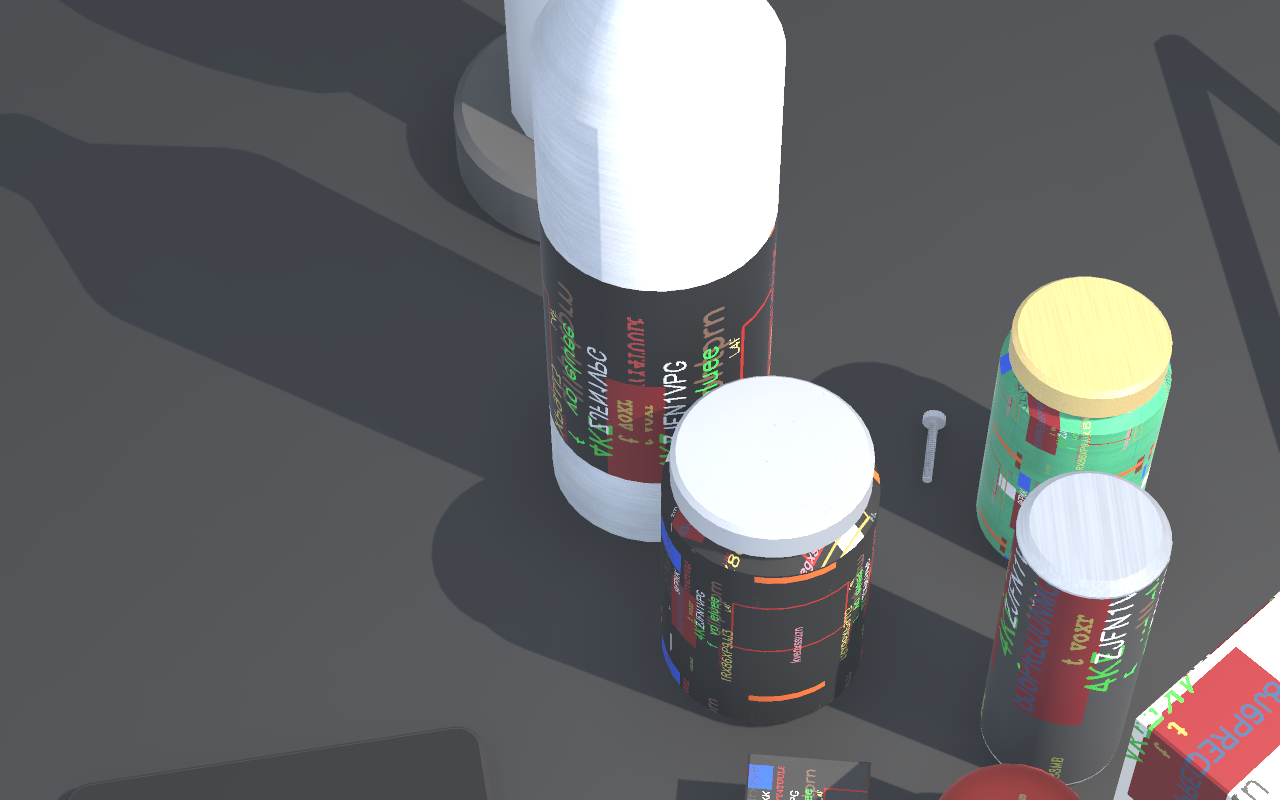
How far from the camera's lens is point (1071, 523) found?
2.831 ft

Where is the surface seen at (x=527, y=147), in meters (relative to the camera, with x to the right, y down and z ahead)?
(-0.049, -0.111, 1.112)

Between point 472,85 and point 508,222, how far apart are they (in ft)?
0.22

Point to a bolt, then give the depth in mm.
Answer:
[933, 426], 1050 mm

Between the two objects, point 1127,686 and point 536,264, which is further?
point 536,264

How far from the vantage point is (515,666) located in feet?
3.24

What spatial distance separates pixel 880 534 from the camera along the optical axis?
1.02m

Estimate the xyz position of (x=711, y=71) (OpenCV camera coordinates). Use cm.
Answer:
(2.4, -10.8, 83.6)

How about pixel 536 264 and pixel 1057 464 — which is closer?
pixel 1057 464

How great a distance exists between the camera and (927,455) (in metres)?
1.04

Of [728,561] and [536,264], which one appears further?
[536,264]

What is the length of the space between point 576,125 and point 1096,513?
22.1cm

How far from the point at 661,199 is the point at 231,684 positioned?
27.1cm

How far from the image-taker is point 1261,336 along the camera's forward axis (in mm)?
1087

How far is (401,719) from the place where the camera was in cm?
97.3

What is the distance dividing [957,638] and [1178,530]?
0.11 meters

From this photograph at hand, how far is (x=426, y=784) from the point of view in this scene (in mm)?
946

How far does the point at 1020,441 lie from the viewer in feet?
3.13
